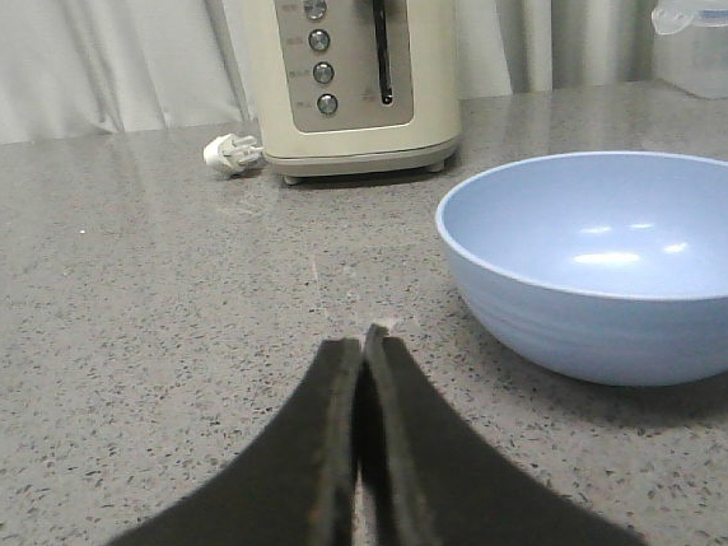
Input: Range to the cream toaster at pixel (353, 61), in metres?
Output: 0.400
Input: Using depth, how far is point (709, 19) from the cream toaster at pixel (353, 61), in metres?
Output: 0.328
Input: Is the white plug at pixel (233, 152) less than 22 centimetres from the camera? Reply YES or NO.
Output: NO
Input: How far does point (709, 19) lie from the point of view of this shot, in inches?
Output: 20.4
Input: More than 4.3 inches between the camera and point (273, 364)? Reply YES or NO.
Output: YES
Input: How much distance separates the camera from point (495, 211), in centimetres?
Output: 28.5
